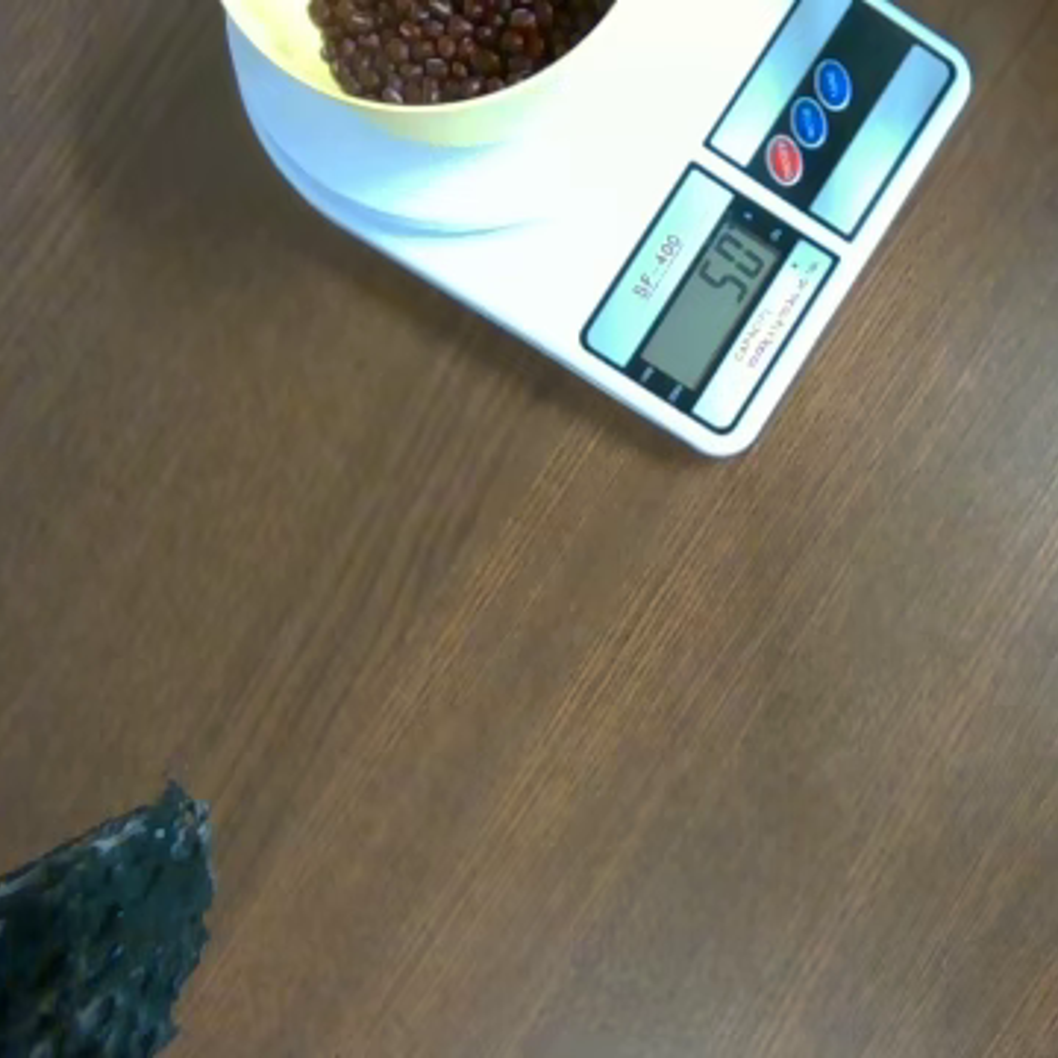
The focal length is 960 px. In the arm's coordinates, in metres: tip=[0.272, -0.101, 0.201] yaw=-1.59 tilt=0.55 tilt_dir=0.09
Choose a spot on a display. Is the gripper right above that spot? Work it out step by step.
Display: pixel (733, 268)
Going straight down, the gripper lands at: (703, 698)
Gap right in the picture ≈ 0.008 m
Gap up in the picture ≈ 0.133 m
Picture right, in the arm's axes = (cos(yaw), sin(yaw)) = (cos(-1.59), sin(-1.59)) = (-0.019, -1.000)
Picture up, in the arm's axes = (-sin(yaw), cos(yaw)) = (1.000, -0.019)
Move = gap right · picture right + gap up · picture up = 0.008 · (-0.019, -1.000) + 0.133 · (1.000, -0.019) = (0.133, -0.011) m
Goal = tip + move = (0.272, -0.101) + (0.133, -0.011) = (0.405, -0.112) m
Distance to move = √(0.133² + (-0.011)²) = 0.133 m
Lined up (within 0.02 m)? 0.133 ≥ 0.02, so no
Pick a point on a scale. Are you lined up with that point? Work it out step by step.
Scale: pixel (659, 236)
Going straight down, the gripper lands at: (703, 698)
Gap right in the picture ≈ -0.014 m
Gap up in the picture ≈ 0.142 m
Picture right, in the arm's axes = (cos(yaw), sin(yaw)) = (cos(-1.59), sin(-1.59)) = (-0.019, -1.000)
Picture up, in the arm's axes = (-sin(yaw), cos(yaw)) = (1.000, -0.019)
Move = gap right · picture right + gap up · picture up = -0.014 · (-0.019, -1.000) + 0.142 · (1.000, -0.019) = (0.142, 0.011) m
Goal = tip + move = (0.272, -0.101) + (0.142, 0.011) = (0.414, -0.090) m
Distance to move = √(0.142² + 0.011²) = 0.142 m
Lined up (within 0.02 m)? 0.142 ≥ 0.02, so no
